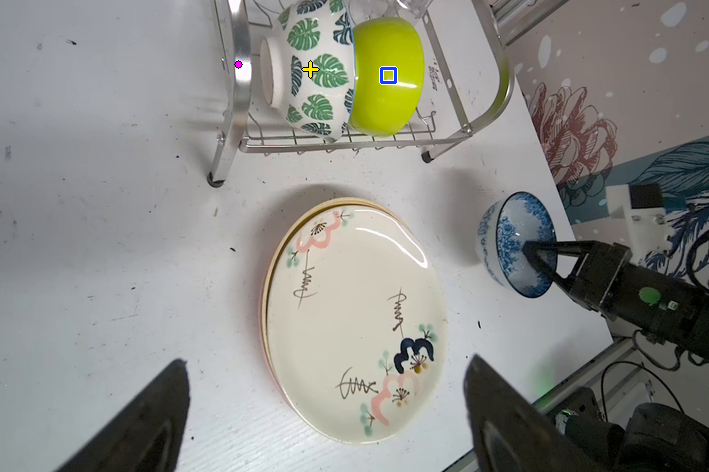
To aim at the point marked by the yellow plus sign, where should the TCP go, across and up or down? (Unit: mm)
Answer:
7 mm to the left, 58 mm up
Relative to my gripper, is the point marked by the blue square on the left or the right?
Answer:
right
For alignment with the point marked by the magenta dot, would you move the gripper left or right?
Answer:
left
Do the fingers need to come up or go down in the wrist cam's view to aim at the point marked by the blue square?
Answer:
up
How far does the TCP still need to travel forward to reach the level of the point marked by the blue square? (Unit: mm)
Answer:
~226 mm
